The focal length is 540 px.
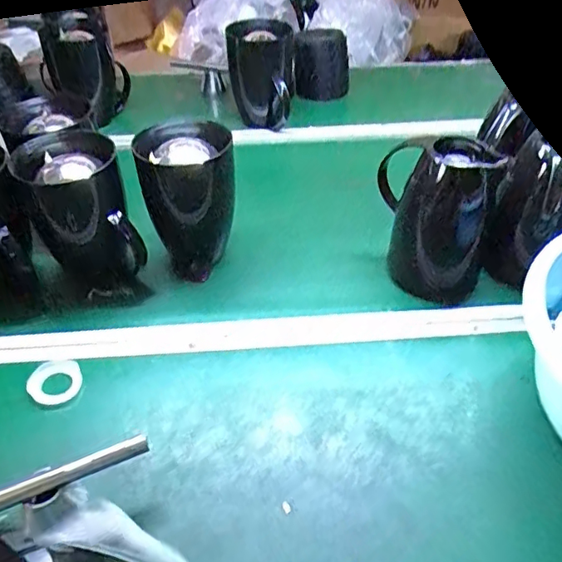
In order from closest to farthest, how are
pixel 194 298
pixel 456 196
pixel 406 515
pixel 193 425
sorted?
pixel 406 515 → pixel 193 425 → pixel 456 196 → pixel 194 298

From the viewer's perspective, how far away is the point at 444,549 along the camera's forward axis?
19.64 inches

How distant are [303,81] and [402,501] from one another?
3.066 ft

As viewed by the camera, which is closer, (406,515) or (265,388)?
(406,515)

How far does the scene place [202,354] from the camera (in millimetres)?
685

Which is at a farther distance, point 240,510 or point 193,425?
point 193,425

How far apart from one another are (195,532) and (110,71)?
88.3 centimetres

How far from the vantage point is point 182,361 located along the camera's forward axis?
0.67 meters

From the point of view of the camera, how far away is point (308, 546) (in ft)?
1.65

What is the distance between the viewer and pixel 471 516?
20.65 inches

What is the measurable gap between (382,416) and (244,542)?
0.20 m

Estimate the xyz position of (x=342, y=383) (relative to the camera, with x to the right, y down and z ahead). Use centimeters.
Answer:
(7.2, 12.0, 63.5)

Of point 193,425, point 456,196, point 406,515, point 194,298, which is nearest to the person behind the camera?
point 406,515

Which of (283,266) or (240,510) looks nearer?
(240,510)

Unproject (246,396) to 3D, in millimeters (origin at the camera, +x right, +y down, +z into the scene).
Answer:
(-40, 134, 630)

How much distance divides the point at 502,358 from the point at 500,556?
24.4 centimetres

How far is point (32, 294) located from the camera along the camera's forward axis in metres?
0.83

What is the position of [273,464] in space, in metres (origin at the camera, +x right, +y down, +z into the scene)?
(-0.007, 0.191, 0.567)

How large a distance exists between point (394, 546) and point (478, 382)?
0.756 ft

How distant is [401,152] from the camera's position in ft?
2.47

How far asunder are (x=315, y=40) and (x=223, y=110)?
278 millimetres

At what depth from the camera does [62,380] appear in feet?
2.12

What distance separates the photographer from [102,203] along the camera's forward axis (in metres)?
0.74
